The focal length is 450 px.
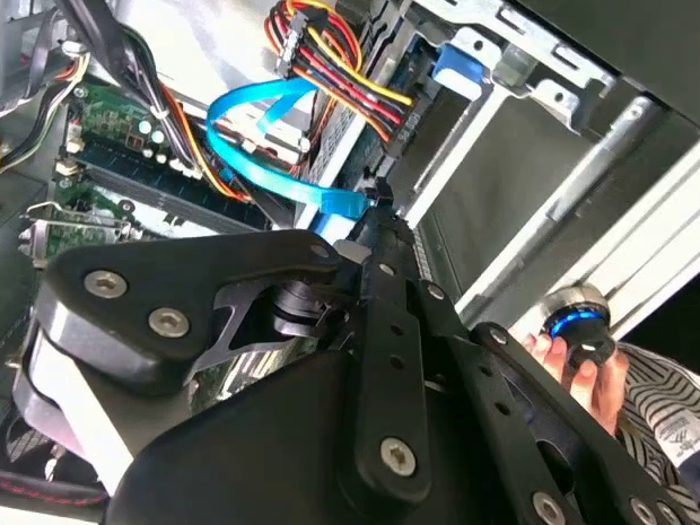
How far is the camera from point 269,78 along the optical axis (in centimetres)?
30.0

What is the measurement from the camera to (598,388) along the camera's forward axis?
17.53 inches

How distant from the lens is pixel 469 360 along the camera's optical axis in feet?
0.307

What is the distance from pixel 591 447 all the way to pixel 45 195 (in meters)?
0.376

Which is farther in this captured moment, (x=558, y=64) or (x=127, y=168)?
(x=127, y=168)

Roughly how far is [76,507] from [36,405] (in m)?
0.302

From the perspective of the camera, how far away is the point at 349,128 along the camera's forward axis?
0.175 m

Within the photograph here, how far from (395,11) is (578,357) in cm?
34.0

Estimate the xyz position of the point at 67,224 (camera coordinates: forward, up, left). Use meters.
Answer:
(0.319, 0.028, 0.202)

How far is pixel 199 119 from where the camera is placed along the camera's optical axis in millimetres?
309

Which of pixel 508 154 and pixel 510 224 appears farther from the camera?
pixel 508 154

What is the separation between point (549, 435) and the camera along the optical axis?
0.096m

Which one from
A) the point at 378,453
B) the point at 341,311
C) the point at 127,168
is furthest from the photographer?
the point at 127,168

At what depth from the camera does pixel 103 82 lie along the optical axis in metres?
0.290

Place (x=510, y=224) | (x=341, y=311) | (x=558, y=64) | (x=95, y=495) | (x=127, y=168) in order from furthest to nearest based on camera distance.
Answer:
(x=95, y=495), (x=127, y=168), (x=510, y=224), (x=558, y=64), (x=341, y=311)

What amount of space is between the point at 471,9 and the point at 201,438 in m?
0.133

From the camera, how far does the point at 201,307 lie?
0.079 metres

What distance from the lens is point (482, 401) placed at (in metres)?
0.082

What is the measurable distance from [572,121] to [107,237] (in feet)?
1.063

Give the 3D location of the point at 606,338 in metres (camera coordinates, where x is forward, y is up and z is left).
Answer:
(0.396, -0.068, -0.229)

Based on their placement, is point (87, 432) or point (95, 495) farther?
point (95, 495)

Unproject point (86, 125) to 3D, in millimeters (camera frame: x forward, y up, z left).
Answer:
(298, 92, 177)
